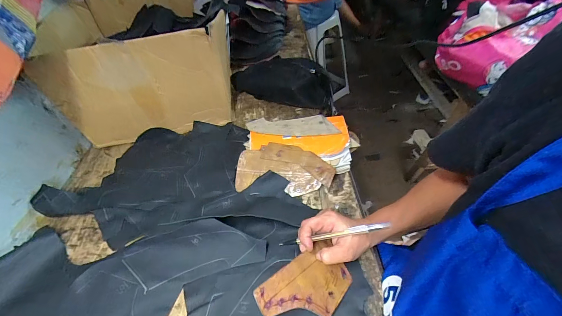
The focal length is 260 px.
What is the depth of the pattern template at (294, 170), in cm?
50.8
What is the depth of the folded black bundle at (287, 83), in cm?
71.1
